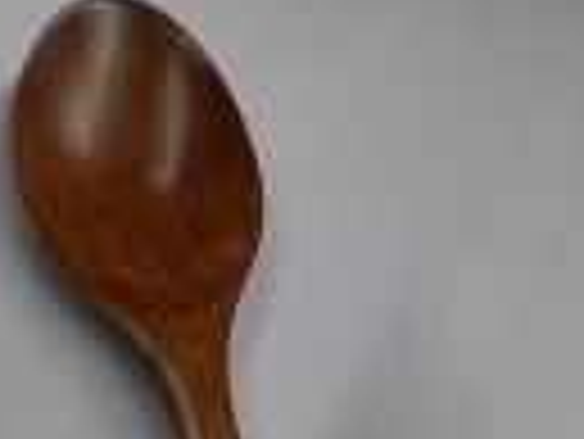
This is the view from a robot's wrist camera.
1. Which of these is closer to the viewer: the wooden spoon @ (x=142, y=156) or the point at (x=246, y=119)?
wooden spoon @ (x=142, y=156)
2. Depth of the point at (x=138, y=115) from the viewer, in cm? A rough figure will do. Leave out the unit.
17
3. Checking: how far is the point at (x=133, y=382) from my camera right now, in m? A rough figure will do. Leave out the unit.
0.15
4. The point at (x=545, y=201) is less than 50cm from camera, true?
yes
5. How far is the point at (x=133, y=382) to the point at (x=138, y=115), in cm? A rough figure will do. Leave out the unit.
5
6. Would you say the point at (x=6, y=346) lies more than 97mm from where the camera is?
yes
